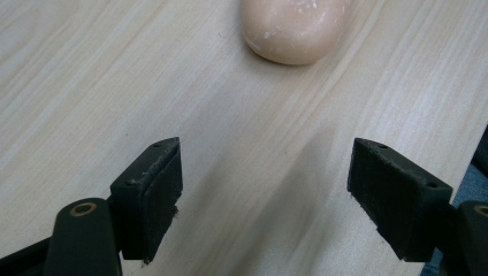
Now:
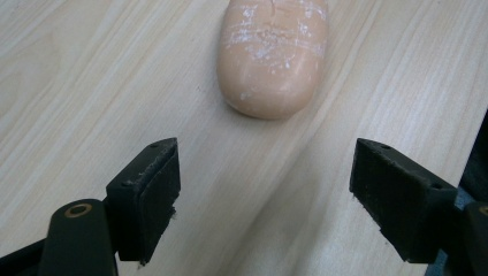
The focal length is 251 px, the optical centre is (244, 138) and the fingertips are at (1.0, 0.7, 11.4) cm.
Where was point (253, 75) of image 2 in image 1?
[279, 12]
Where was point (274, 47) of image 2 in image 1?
out of view
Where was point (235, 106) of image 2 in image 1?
[257, 47]
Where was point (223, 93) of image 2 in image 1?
[246, 35]
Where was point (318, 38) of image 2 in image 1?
out of view
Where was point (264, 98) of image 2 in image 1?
[289, 36]
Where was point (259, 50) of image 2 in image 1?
out of view
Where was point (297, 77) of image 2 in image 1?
[323, 18]
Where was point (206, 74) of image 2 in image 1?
[227, 21]
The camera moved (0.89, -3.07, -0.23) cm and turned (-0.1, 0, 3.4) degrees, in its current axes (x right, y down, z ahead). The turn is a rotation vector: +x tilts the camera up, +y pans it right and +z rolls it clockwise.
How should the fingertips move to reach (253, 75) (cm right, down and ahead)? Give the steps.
Same point in image 1: (279, 12)
Lens distortion: small
Corrected for the turn = (279, 12) rotated by (0.1, 0, -3.4) degrees = (271, 10)
Parallax in y = 10 - 75 = -65 px
Pixels from centre = 10 - 138 = -128 px
Depth = (focal length * move down - pixels from centre * move ahead) / parallax = (251 * (-3.07) - (-128) * (-0.23)) / (-65) = (-770.57 - 29.44) / (-65) = -800.01 / (-65) = 12.3 cm
Right of the camera = (x - centre x) * depth / focal length = (253 - 244) * 12.3 / 251 = 0.4 cm
Down from the camera = (y - centre y) * depth / focal length = (75 - 138) * 12.3 / 251 = -3.1 cm
Offset = (right, down, depth) - fingertips = (0.4, -3.1, 12.3) - (1.0, 0.7, 11.4) = (-0.6, -3.8, 0.9) cm
Between the fingers? no
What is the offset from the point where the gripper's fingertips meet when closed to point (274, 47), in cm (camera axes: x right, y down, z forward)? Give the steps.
Same point in image 1: out of view, so can't triangulate
Depth ≈ 12.3 cm
Right of the camera = (x - centre x) * depth / focal length = (274 - 244) * 12.3 / 251 = 1.5 cm
Down from the camera = (y - centre y) * depth / focal length = (47 - 138) * 12.3 / 251 = -4.5 cm
Offset = (right, down, depth) - fingertips = (1.5, -4.5, 12.3) - (1.0, 0.7, 11.4) = (0.5, -5.2, 0.9) cm
Between the fingers? no
